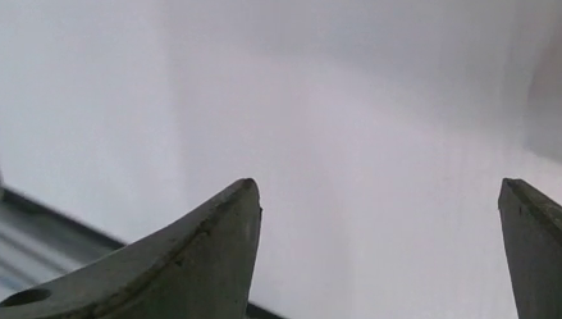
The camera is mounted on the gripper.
What distance is the spot at pixel (193,151) from the camera at?
Roughly 264 mm

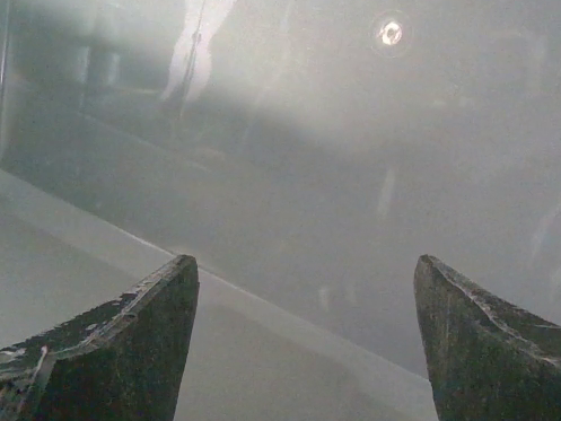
What distance is the spot at pixel (184,237) from the camera at?
Roughly 221 mm

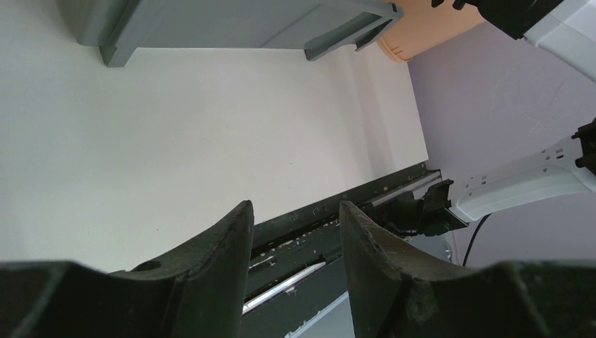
What distance is the spot at pixel (240,200) from the camera at?
Roughly 393 mm

